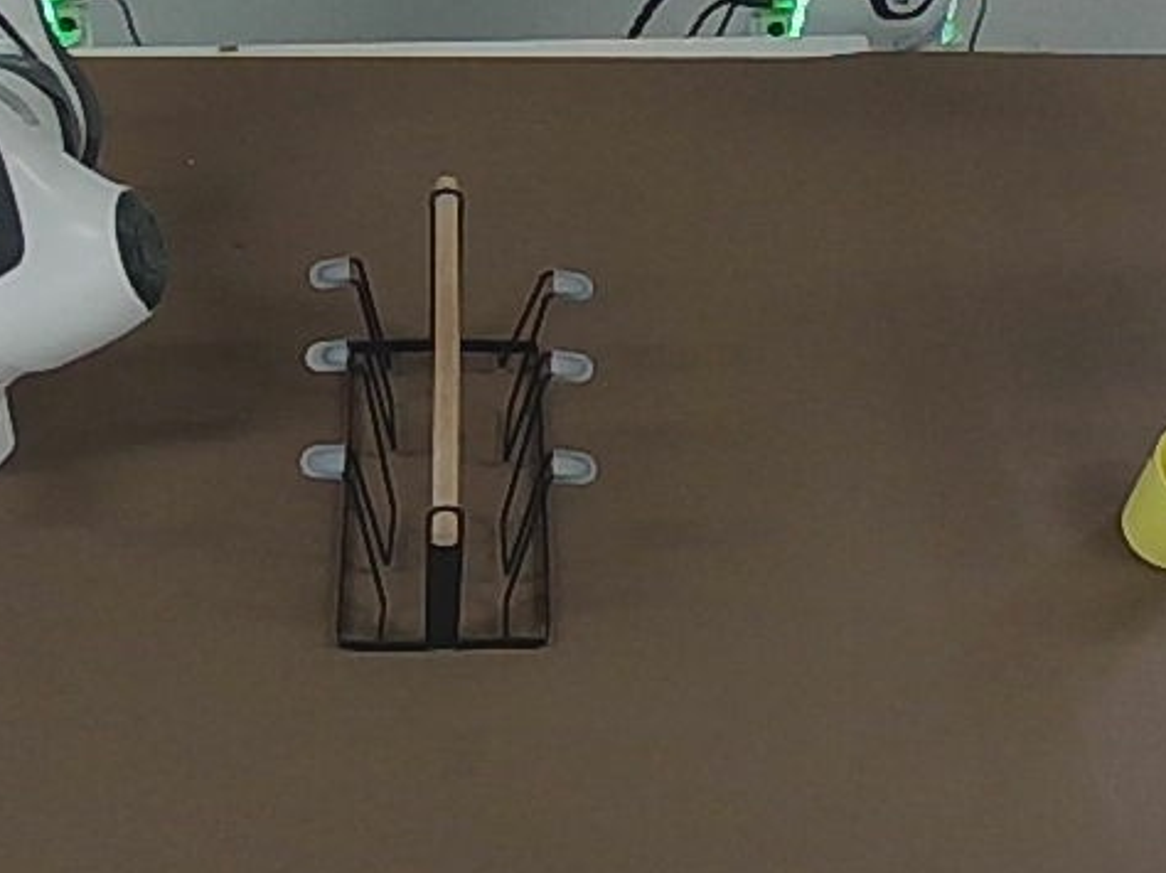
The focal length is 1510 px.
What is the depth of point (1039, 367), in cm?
107.1
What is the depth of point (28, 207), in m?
0.828
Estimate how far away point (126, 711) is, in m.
0.916
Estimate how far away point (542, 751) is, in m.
0.903
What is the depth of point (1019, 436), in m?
1.036
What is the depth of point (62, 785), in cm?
88.6
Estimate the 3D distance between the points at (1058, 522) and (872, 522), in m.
0.123
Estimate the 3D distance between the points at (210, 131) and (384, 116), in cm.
13.9
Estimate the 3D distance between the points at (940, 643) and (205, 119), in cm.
67.2
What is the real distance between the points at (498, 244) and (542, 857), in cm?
45.6
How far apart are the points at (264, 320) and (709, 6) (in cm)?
62.6
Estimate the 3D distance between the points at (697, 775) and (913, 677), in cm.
15.6
